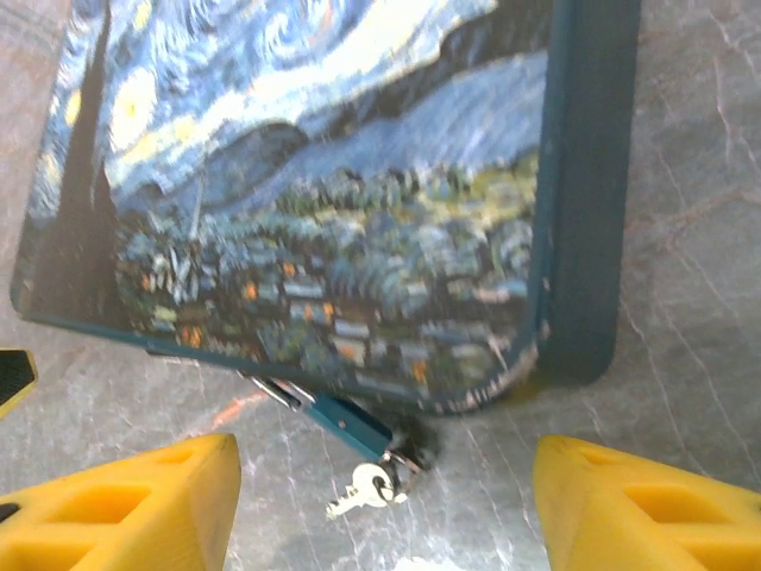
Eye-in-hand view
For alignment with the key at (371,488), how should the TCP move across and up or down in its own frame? 0.5 cm left, 4.9 cm down
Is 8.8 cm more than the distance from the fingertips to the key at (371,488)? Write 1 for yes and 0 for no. 1
